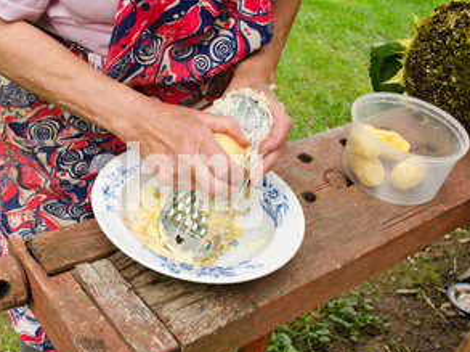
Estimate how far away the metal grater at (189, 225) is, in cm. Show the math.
Endpoints: (191, 190), (191, 258)
True size ≈ 6.2 cm
Size in the image = 258 - 190 = 68 px
Focal length ≈ 690 px
Distance from the camera = focal length × true size / size in the image = 690 × 6.2 / 68 = 62.9 cm
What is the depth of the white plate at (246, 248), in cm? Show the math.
Endpoints: (91, 205), (304, 236)
True size ≈ 19.8 cm
Size in the image = √((304 - 91)² + (236 - 205)²) = 215 px
Distance from the camera = focal length × true size / size in the image = 690 × 19.8 / 215 = 63.5 cm
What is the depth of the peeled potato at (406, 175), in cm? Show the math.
Endpoints: (390, 173), (426, 173)
True size ≈ 3.6 cm
Size in the image = 426 - 390 = 36 px
Distance from the camera = focal length × true size / size in the image = 690 × 3.6 / 36 = 69.0 cm
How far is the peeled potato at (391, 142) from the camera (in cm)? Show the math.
Endpoints: (373, 130), (410, 147)
True size ≈ 4.3 cm
Size in the image = √((410 - 373)² + (147 - 130)²) = 41 px
Distance from the camera = focal length × true size / size in the image = 690 × 4.3 / 41 = 72.4 cm
